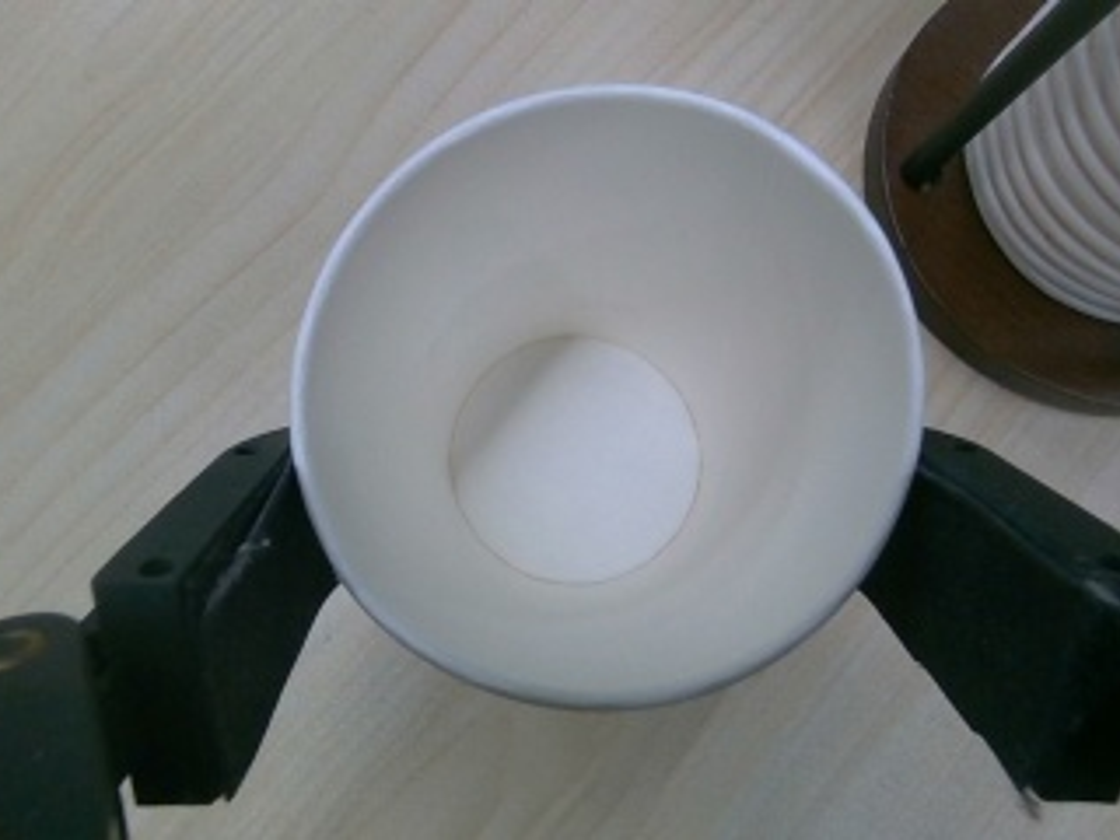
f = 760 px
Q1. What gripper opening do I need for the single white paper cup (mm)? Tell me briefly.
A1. It's about 64 mm across.

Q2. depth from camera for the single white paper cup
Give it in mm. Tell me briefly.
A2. Roughly 137 mm.

